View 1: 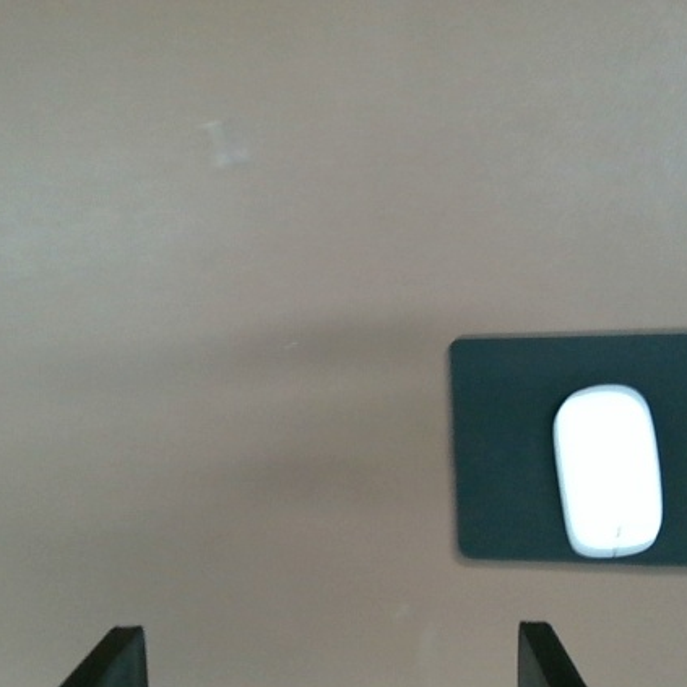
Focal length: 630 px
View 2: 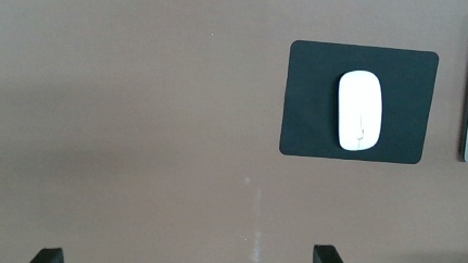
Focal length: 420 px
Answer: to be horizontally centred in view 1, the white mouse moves left.
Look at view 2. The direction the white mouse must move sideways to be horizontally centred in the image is left.
